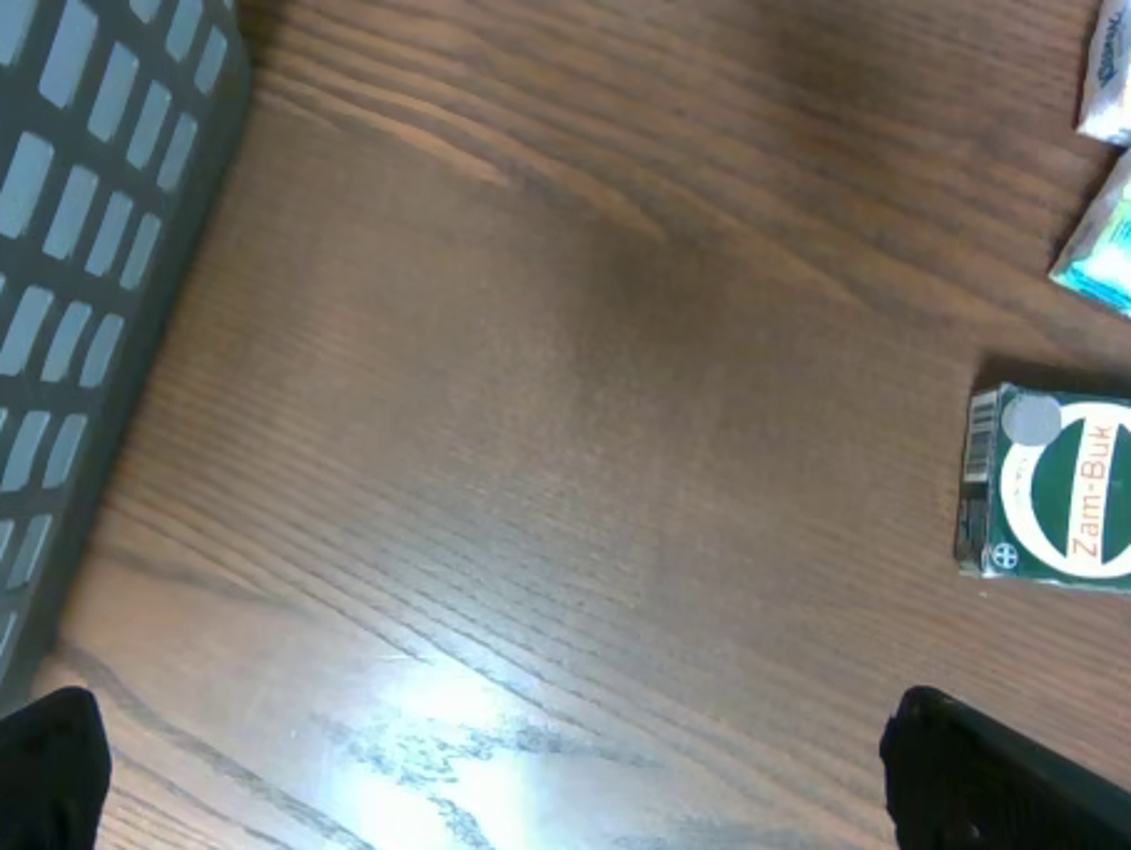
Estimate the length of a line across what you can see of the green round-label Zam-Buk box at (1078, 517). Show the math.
Actual size ≈ 6.1 cm
Edges: (1070, 588), (1093, 397)
Apparent size = √((1093 - 1070)² + (588 - 397)²) = 192 px
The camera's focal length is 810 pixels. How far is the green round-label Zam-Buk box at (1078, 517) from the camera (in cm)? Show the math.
Distance = focal length × actual size / apparent size = 810 × 6.1 / 192 = 25.7 cm
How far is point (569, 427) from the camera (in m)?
0.30
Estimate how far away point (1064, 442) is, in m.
0.26
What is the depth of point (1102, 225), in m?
0.26
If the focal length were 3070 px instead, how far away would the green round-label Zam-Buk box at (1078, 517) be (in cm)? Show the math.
Distance = focal length × actual size / apparent size = 3070 × 6.1 / 192 = 97.5 cm
